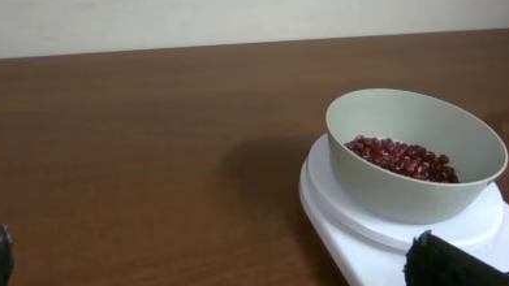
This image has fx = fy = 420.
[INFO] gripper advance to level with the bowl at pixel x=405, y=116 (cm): 23.8
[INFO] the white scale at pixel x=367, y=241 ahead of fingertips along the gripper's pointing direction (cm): 14.7
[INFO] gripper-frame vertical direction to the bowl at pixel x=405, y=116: down
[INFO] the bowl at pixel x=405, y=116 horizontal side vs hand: right
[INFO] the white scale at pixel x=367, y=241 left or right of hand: right
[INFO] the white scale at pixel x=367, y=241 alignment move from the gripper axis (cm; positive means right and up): 10.3, -13.8
